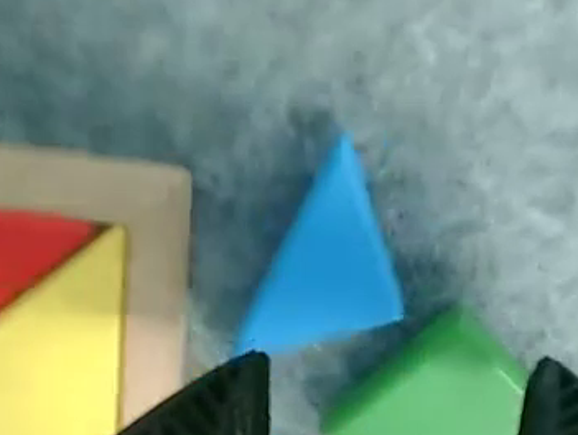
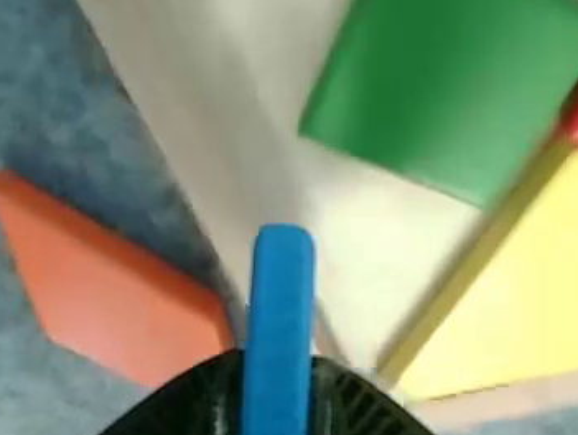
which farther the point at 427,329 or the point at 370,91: point at 427,329
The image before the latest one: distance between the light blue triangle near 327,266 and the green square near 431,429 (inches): 1.5
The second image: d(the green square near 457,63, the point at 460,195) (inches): 0.9
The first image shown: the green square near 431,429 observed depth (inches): 5.3
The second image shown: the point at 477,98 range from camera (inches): 4.6
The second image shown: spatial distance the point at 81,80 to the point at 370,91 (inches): 2.0
